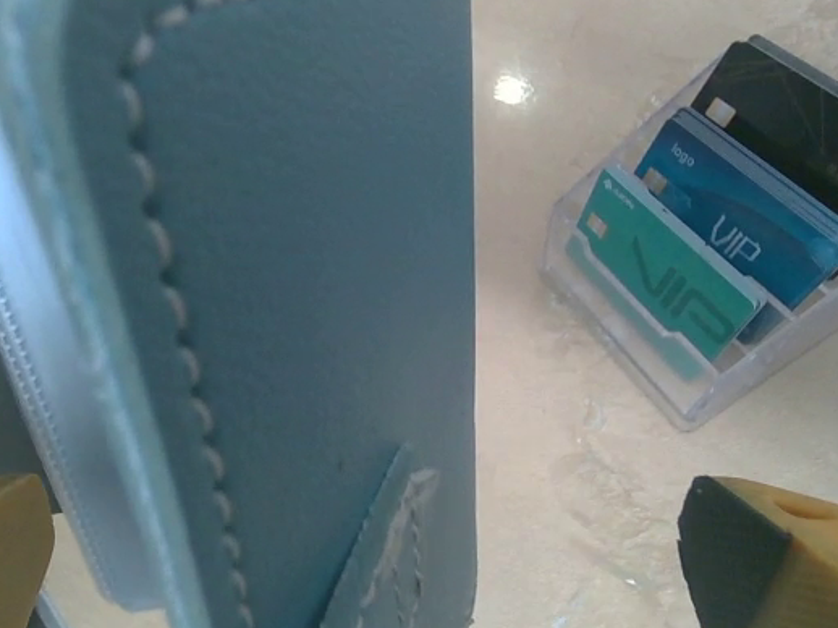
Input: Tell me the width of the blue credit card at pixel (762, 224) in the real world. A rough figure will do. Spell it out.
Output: Four centimetres
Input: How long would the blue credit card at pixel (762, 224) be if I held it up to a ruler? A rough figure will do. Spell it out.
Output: Nine centimetres
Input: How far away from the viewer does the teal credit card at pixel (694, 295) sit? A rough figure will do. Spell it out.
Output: Twenty-six centimetres
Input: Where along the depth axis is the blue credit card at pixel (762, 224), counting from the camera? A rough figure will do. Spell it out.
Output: Twenty-four centimetres
